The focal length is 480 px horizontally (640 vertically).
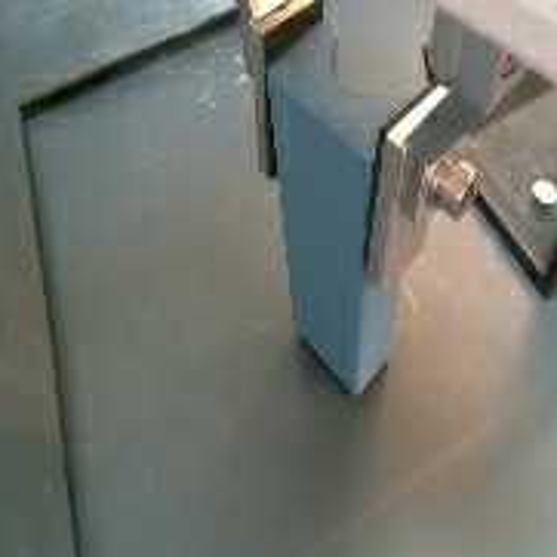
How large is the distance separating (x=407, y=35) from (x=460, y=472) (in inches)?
8.38

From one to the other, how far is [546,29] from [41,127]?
0.30 metres

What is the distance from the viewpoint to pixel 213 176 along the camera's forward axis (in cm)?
26.6

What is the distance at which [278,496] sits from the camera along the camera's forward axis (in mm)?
183

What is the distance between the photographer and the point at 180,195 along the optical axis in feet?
0.86

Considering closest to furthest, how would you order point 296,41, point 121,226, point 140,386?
point 296,41 → point 140,386 → point 121,226

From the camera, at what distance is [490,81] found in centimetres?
9.8

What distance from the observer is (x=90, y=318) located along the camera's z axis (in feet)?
0.76

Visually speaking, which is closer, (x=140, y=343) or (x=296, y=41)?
(x=296, y=41)

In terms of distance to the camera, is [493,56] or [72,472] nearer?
[493,56]

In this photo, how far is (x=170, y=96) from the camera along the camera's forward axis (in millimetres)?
302

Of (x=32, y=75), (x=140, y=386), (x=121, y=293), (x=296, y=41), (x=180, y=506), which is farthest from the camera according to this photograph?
(x=32, y=75)

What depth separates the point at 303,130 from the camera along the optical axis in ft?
0.44

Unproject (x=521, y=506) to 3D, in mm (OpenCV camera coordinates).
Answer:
(90, 63, 170)

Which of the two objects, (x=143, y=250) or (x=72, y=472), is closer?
(x=72, y=472)

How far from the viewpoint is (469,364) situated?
198mm

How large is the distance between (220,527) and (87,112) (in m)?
0.21

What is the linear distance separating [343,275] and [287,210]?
26 mm

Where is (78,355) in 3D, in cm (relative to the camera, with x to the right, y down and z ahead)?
(-9.1, 2.6, 22.4)

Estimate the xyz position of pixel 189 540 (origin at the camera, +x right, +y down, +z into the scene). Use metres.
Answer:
(-0.033, 0.074, 0.180)

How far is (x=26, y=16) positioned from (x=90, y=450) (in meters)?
0.21

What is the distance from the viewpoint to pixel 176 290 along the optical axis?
0.767 feet

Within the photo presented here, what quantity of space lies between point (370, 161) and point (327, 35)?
0.128 ft
